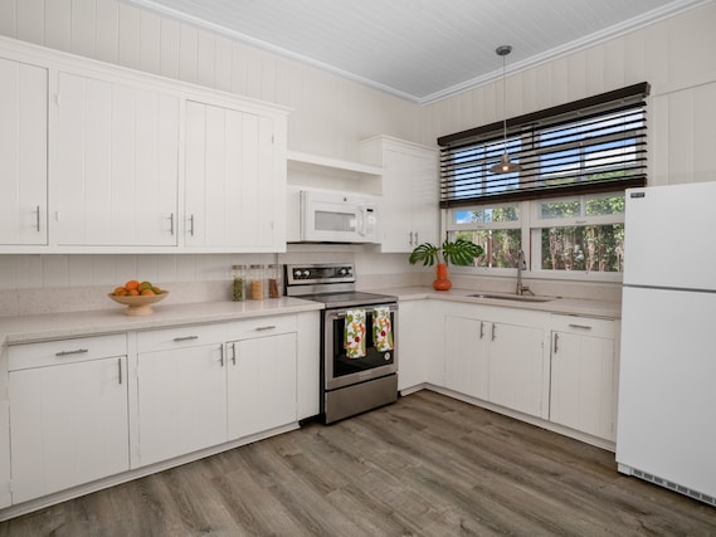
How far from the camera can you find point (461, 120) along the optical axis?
13.9 feet

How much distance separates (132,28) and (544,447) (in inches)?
151

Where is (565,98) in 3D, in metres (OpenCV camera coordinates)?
(1.68, -1.38, 3.48)

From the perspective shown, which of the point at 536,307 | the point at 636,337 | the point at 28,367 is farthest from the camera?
the point at 536,307

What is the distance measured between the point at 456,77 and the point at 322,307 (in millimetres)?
2541

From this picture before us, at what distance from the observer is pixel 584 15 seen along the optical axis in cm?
296

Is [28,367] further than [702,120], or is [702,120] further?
[702,120]

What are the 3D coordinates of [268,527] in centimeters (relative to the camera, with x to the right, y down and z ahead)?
(-42, 120, 197)

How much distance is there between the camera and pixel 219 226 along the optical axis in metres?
2.82

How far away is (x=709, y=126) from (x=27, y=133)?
13.0ft

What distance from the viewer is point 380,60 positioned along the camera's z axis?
11.9 feet

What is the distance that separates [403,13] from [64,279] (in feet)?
9.06

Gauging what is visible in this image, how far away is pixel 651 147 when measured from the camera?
299 centimetres

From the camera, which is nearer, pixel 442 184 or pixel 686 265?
pixel 686 265

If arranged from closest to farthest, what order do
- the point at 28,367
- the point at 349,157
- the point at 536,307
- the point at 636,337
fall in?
1. the point at 28,367
2. the point at 636,337
3. the point at 536,307
4. the point at 349,157

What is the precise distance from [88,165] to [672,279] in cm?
319

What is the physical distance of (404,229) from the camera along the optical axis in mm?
4077

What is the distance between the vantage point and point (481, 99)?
4.06 metres

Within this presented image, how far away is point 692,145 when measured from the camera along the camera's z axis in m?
2.82

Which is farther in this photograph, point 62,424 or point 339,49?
point 339,49

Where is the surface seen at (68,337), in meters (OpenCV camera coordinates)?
(-1.43, 0.34, 2.08)

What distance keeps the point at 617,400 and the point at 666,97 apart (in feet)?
6.78

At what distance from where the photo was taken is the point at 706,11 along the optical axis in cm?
277
